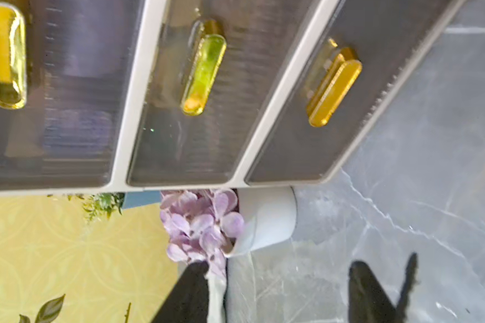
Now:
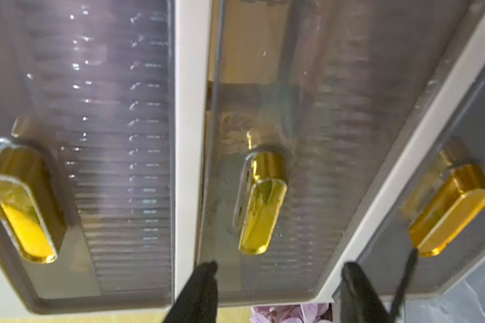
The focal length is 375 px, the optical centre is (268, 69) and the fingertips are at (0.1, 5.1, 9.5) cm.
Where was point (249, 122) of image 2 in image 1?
[197, 1]
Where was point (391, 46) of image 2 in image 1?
out of view
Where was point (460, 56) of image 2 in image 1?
out of view
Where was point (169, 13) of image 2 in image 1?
out of view
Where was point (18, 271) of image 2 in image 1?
out of view
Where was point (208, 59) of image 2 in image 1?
out of view
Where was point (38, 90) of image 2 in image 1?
out of view
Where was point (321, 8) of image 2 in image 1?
out of view
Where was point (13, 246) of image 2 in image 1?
out of view
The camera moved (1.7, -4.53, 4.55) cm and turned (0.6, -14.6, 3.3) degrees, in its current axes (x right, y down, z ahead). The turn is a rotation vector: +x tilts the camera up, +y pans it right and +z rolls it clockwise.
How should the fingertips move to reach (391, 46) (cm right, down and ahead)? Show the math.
Match in image 1: out of view, so can't triangulate
Depth by eye ~ 8.8 cm
Right of the camera = (x - centre x) * depth / focal length = (391 - 268) * 8.8 / 375 = 2.9 cm
Down from the camera = (y - centre y) * depth / focal length = (46 - 69) * 8.8 / 375 = -0.5 cm
Offset = (right, down, depth) - fingertips = (2.9, -0.5, 8.8) - (0.1, 5.1, 9.5) = (2.8, -5.6, -0.7) cm
Would the fingertips close on that exact spot? no
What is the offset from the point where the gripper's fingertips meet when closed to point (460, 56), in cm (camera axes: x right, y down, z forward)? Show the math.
Match in image 1: out of view, so can't triangulate
Depth by eye ~ 9.0 cm
Right of the camera = (x - centre x) * depth / focal length = (460 - 268) * 9.0 / 375 = 4.6 cm
Down from the camera = (y - centre y) * depth / focal length = (56 - 69) * 9.0 / 375 = -0.3 cm
Offset = (right, down, depth) - fingertips = (4.6, -0.3, 9.0) - (0.1, 5.1, 9.5) = (4.5, -5.4, -0.5) cm
Would the fingertips close on that exact spot? no
